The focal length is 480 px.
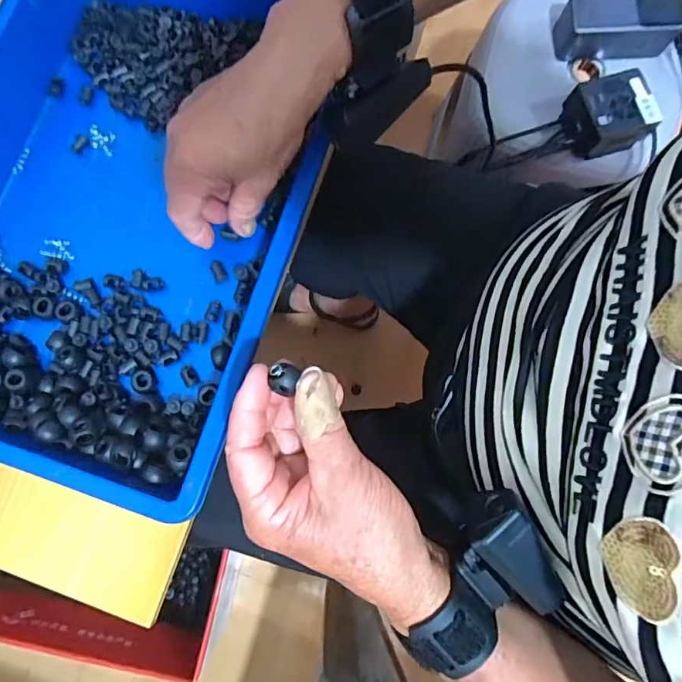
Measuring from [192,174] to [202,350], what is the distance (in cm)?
12.3

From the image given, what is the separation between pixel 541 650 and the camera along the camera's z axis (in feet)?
0.865

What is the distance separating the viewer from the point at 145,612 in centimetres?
32.0

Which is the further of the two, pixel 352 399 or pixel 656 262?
pixel 352 399

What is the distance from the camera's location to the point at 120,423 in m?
0.301

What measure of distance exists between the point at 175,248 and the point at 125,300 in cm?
5.6

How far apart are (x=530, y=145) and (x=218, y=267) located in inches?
18.37

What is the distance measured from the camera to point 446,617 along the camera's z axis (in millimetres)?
235

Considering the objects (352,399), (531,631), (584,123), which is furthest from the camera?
(352,399)

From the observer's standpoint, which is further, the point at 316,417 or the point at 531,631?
the point at 531,631

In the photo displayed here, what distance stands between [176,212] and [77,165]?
133 millimetres

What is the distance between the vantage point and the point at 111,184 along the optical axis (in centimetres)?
36.8

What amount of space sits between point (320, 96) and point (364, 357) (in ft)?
1.998

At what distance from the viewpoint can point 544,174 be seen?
0.644m

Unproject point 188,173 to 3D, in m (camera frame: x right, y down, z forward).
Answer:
(-0.090, -0.097, 0.276)

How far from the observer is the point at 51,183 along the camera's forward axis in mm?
361

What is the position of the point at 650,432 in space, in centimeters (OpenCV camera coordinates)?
(11.6, 3.5, 19.1)

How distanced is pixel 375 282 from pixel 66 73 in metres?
0.319

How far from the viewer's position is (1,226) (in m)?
0.348

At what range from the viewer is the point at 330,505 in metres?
0.221

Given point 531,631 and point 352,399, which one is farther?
point 352,399

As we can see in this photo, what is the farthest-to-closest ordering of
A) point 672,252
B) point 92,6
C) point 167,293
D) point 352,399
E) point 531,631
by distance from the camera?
point 352,399 > point 92,6 > point 167,293 > point 531,631 > point 672,252

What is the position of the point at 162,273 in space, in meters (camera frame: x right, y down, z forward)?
(-0.137, -0.051, 0.358)
